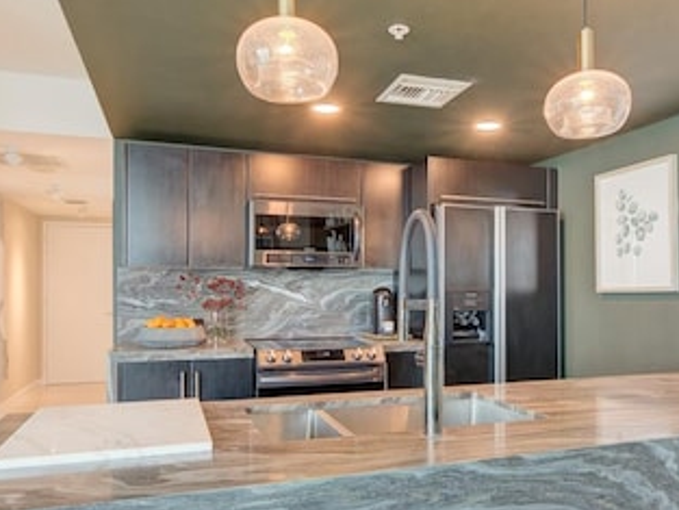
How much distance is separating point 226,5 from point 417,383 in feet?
8.69

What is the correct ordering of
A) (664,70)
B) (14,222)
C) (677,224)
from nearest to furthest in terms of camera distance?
(664,70), (677,224), (14,222)

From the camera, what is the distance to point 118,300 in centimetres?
392

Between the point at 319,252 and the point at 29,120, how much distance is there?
6.31ft

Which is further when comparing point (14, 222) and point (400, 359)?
point (14, 222)

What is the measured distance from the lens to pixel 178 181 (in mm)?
3750

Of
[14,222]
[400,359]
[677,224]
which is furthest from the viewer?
[14,222]

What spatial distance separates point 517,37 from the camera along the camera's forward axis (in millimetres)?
2135

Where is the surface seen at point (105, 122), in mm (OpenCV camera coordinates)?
(-1417, -797, 3676)

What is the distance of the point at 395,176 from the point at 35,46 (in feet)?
7.49

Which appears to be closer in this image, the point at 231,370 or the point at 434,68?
the point at 434,68

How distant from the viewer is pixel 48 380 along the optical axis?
7.66 m

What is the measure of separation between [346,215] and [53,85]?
196 cm

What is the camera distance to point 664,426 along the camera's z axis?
1391 millimetres

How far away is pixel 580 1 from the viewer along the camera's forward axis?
6.10 ft

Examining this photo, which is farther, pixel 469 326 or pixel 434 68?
pixel 469 326

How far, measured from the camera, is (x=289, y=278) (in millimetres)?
4217

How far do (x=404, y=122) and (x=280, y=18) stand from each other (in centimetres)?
192

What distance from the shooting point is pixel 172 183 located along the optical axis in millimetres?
3742

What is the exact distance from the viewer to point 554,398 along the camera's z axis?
1.82 metres

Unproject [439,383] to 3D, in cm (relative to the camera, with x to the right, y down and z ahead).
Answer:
(25, 32, 139)

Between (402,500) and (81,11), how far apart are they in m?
1.85

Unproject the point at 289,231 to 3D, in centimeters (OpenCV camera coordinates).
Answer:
(-32, -15, 392)
